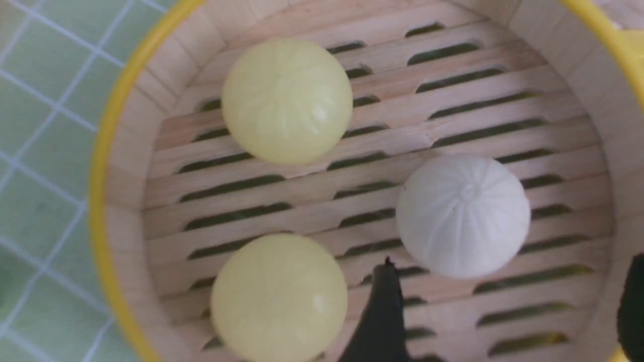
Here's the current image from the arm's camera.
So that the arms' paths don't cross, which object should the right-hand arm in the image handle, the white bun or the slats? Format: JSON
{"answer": "the white bun"}
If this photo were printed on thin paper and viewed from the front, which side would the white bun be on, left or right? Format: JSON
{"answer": "right"}
